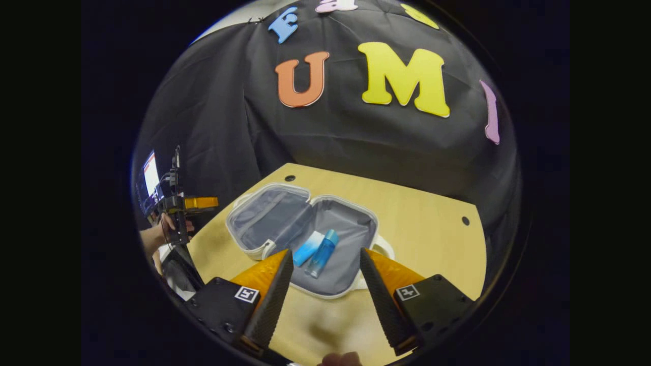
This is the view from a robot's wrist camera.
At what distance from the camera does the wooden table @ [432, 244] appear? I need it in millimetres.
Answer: About 413 millimetres.
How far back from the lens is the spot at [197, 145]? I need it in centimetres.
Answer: About 68.5 centimetres.
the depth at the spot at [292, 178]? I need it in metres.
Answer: About 0.734 metres.
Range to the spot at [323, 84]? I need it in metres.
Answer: About 0.525 metres.
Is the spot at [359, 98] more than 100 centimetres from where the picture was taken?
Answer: Nope.
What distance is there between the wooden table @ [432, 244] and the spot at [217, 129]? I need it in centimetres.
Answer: About 104.6 centimetres.
